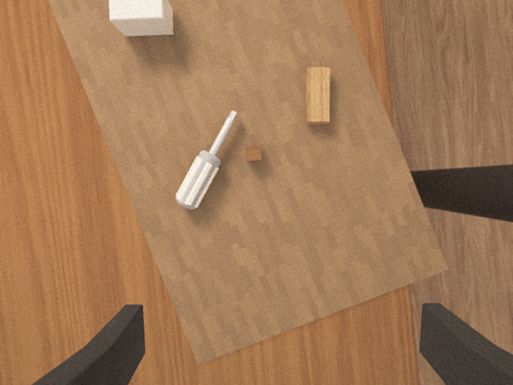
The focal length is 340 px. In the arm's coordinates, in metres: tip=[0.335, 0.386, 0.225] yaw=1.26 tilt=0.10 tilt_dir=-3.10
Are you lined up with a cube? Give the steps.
Cube: at (254, 153)
Where the gripper would land: (273, 230)
Gap right in the image ≈ -0.021 m
Gap up in the image ≈ 0.089 m
Image right, in the arm's axes = (cos(yaw), sin(yaw)) = (cos(1.26), sin(1.26)) = (0.306, 0.952)
Image up, in the arm's axes = (-sin(yaw), cos(yaw)) = (-0.952, 0.306)
Move = gap right * image right + gap up * image up = -0.021 * (0.306, 0.952) + 0.089 * (-0.952, 0.306) = (-0.091, 0.007) m
Goal = tip + move = (0.335, 0.386) + (-0.091, 0.007) = (0.244, 0.393) m
Distance to move = sqrt((-0.091)^2 + 0.007^2) = 0.091 m
Lined up (within 0.02 m)? 0.091 >= 0.02, so no
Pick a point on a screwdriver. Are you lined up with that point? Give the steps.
Screwdriver: at (204, 170)
Where the gripper would land: (273, 230)
Gap right in the image ≈ -0.076 m
Gap up in the image ≈ 0.070 m
Image right, in the arm's axes = (cos(yaw), sin(yaw)) = (cos(1.26), sin(1.26)) = (0.306, 0.952)
Image up, in the arm's axes = (-sin(yaw), cos(yaw)) = (-0.952, 0.306)
Move = gap right * image right + gap up * image up = -0.076 * (0.306, 0.952) + 0.070 * (-0.952, 0.306) = (-0.090, -0.051) m
Goal = tip + move = (0.335, 0.386) + (-0.090, -0.051) = (0.245, 0.335) m
Distance to move = sqrt((-0.090)^2 + (-0.051)^2) = 0.103 m
Lined up (within 0.02 m)? 0.103 >= 0.02, so no
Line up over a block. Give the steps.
Block: at (318, 95)
Where the gripper would land: (273, 230)
Gap right in the image ≈ 0.050 m
Gap up in the image ≈ 0.152 m
Image right, in the arm's axes = (cos(yaw), sin(yaw)) = (cos(1.26), sin(1.26)) = (0.306, 0.952)
Image up, in the arm's axes = (-sin(yaw), cos(yaw)) = (-0.952, 0.306)
Move = gap right * image right + gap up * image up = 0.050 * (0.306, 0.952) + 0.152 * (-0.952, 0.306) = (-0.129, 0.094) m
Goal = tip + move = (0.335, 0.386) + (-0.129, 0.094) = (0.206, 0.480) m
Distance to move = sqrt((-0.129)^2 + 0.094^2) = 0.160 m
Lined up to begin with (within 0.02 m)? 0.160 >= 0.02, so no
